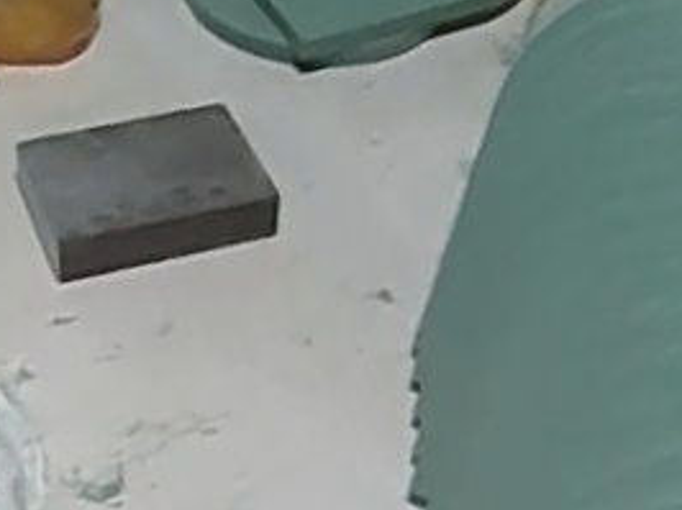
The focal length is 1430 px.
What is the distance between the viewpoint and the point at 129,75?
2.250 ft

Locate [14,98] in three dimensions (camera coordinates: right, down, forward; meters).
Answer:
(-0.162, -0.077, 0.699)

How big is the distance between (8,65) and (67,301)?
170 mm

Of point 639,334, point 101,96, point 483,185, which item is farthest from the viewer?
point 101,96

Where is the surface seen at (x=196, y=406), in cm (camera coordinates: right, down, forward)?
(-5.7, 5.9, 56.8)

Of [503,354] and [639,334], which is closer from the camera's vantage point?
[639,334]

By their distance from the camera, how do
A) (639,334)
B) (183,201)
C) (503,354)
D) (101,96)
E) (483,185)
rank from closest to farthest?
(639,334)
(503,354)
(483,185)
(183,201)
(101,96)

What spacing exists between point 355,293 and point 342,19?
18.4 cm

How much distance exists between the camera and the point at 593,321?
0.465m

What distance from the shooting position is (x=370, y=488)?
54.8 cm

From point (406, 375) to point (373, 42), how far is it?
22.3 cm

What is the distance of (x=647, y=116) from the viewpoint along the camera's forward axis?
0.506m

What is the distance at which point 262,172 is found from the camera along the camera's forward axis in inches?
24.89

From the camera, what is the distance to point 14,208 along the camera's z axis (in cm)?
61.7

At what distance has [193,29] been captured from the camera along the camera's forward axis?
2.343 feet

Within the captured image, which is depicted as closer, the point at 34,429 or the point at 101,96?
the point at 34,429

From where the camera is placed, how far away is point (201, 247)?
0.618 metres

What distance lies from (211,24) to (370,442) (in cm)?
25.6

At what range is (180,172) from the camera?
2.049 feet

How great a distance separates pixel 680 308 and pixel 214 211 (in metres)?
0.231

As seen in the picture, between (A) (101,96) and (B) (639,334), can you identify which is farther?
(A) (101,96)

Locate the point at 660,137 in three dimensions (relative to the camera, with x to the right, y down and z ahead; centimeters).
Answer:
(10.8, -4.0, 49.6)

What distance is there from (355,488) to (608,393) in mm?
136
